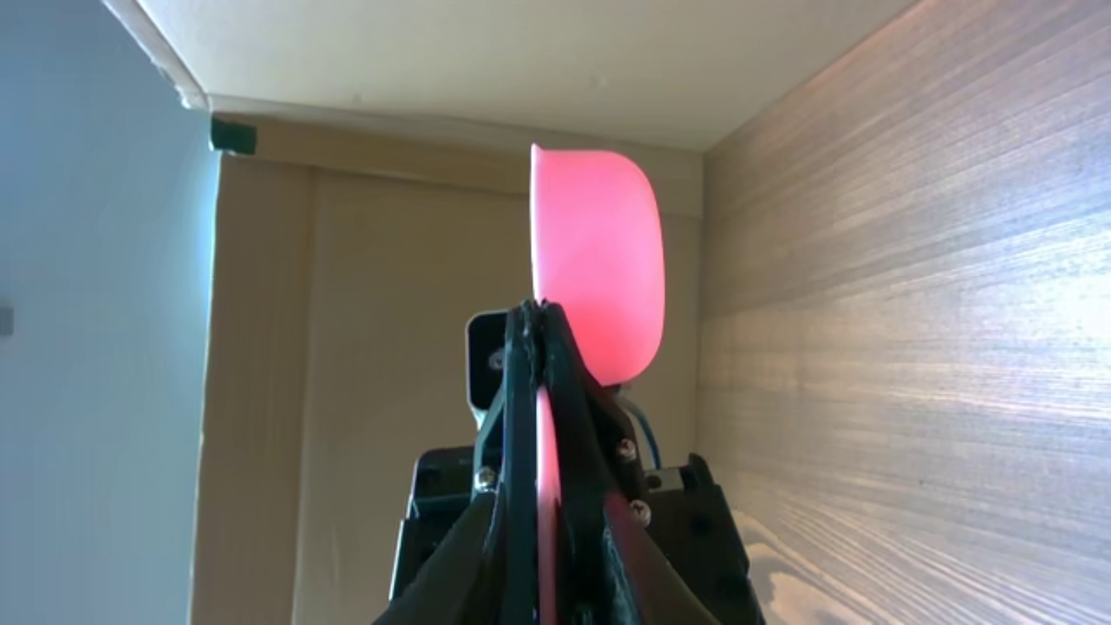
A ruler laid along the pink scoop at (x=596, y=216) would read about 6.1 centimeters.
